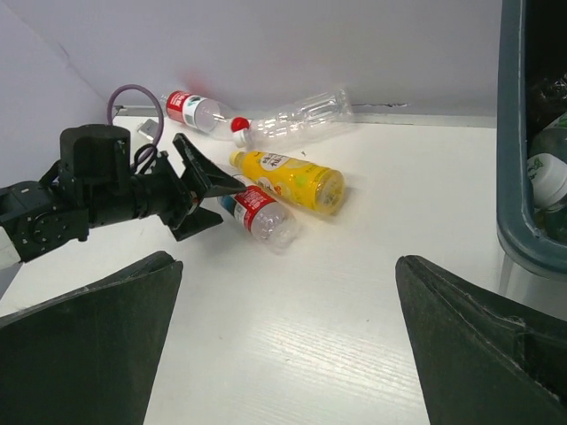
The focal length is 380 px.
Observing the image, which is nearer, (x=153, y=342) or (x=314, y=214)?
(x=153, y=342)

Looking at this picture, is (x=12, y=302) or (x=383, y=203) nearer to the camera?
(x=383, y=203)

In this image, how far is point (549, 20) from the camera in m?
0.339

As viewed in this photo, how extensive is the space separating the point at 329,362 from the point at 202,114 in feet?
1.636

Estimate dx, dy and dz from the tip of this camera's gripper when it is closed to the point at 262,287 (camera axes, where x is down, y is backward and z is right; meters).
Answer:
(0.093, -0.415, -0.031)

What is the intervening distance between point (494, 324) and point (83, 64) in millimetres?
954

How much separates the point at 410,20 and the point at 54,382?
1.793ft

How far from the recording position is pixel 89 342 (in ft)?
0.281

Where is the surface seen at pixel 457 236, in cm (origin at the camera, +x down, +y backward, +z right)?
(3.2, -49.7, 23.0)

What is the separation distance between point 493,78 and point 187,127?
570 mm

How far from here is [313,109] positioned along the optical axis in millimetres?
651

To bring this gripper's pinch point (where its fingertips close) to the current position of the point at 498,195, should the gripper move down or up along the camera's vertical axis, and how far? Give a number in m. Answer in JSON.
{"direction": "up", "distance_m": 0.025}

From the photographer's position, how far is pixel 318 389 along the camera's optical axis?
46.9 centimetres

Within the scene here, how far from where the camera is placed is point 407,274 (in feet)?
0.434

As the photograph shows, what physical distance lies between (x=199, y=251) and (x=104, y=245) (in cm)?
21.5

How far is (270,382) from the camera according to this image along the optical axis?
49.4cm

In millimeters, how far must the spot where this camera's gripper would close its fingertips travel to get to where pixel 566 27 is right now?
369

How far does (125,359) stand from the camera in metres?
0.104

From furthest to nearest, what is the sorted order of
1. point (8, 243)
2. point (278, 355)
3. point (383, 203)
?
point (383, 203) → point (278, 355) → point (8, 243)

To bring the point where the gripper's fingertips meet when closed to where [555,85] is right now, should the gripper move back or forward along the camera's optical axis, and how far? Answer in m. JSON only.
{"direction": "forward", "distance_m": 0.196}

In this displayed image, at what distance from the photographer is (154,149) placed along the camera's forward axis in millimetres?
550

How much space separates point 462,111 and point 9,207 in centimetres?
61.4

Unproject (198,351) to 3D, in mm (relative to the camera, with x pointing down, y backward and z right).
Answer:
(200, -551, -122)

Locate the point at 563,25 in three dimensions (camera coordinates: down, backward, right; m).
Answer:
(-0.171, -0.337, 0.255)

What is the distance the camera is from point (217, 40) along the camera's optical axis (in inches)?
25.18

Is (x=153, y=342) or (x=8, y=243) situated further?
(x=8, y=243)

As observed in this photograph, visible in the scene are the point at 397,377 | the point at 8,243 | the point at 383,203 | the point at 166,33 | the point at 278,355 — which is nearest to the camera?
the point at 8,243
